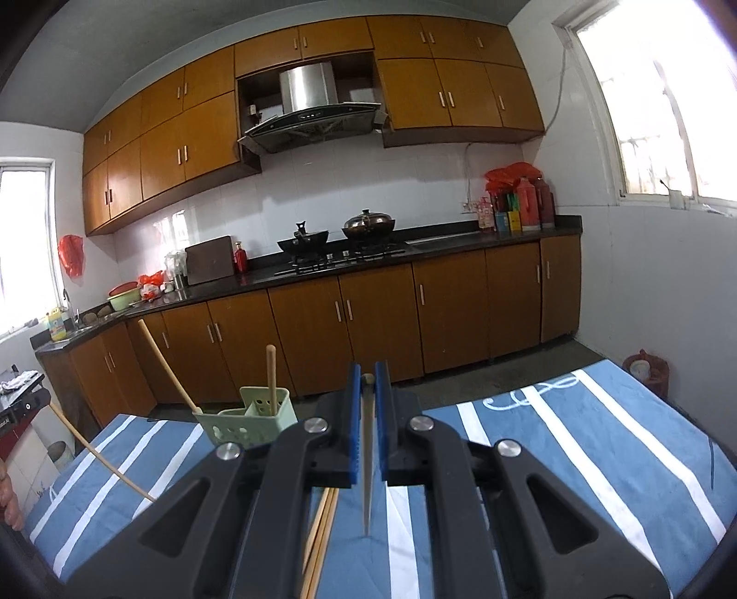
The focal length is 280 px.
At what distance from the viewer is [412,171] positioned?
1823mm

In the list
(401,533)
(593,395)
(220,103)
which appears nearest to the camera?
(401,533)

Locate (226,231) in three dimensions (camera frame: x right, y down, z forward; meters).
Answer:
(-1.034, -0.507, 1.851)

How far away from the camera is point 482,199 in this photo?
1.818 metres

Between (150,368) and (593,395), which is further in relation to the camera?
(150,368)

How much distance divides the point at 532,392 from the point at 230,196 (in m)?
2.098

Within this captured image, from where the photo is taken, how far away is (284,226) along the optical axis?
73.63 inches

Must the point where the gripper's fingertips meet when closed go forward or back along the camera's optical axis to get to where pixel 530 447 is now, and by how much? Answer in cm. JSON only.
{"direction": "forward", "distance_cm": 19.2}

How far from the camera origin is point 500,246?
4.614ft

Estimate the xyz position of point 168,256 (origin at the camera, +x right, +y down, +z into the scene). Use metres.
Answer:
(-1.509, -0.330, 1.749)

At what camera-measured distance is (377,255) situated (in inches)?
58.65

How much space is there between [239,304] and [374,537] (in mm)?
1383

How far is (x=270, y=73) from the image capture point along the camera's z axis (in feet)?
4.292

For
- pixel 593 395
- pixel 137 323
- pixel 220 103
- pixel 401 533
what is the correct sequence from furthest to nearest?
pixel 137 323, pixel 220 103, pixel 593 395, pixel 401 533

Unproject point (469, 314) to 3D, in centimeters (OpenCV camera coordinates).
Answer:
(56.3, 7.9, 149.7)

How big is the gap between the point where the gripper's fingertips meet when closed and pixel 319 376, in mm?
1498

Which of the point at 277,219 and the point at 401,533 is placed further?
the point at 277,219

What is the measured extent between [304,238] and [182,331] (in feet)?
3.035

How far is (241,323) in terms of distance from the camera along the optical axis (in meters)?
1.437

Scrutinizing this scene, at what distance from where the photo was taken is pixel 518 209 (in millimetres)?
1657

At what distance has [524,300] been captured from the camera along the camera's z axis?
149.2 centimetres

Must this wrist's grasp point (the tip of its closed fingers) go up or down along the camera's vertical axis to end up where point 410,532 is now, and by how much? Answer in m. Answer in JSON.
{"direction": "down", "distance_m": 0.230}

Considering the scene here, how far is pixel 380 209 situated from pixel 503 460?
193.9 centimetres

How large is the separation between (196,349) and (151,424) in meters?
1.117

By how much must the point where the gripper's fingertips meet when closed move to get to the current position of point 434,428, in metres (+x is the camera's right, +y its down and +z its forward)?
(0.018, 0.000, -0.055)

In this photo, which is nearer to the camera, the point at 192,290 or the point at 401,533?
the point at 401,533

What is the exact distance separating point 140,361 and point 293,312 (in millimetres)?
1253
